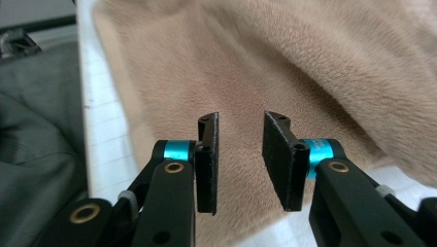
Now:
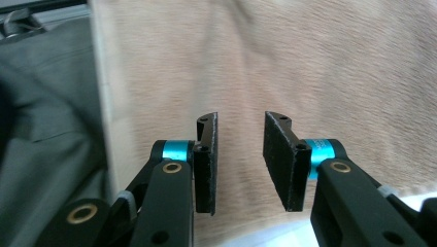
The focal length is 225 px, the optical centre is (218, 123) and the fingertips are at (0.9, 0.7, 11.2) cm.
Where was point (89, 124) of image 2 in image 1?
[74, 144]
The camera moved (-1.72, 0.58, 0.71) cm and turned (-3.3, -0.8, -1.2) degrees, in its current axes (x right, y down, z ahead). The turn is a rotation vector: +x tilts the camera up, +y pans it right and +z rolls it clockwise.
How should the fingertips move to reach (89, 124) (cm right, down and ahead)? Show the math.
Match in image 1: (74, 144)
Lens distortion: small
Corrected for the turn = (74, 144) rotated by (3.3, 0.8, 1.2) degrees = (79, 128)
Disparity in x = 79 - 89 = -10 px
Pixels from centre = 79 - 218 = -139 px
Depth = (focal length · move right - pixels from centre · move ahead) / disparity = (225 · (-1.72) - (-139) · 0.71) / (-10) = (-387 - (-98.69)) / (-10) = -288.31 / (-10) = 28.8 cm
Right of the camera ≈ -16.7 cm
Down from the camera ≈ 0.1 cm
Offset = (right, down, depth) - fingertips = (-16.7, 0.1, 28.8) - (0.9, 0.7, 11.2) = (-17.6, -0.6, 17.6) cm
Between the fingers? no
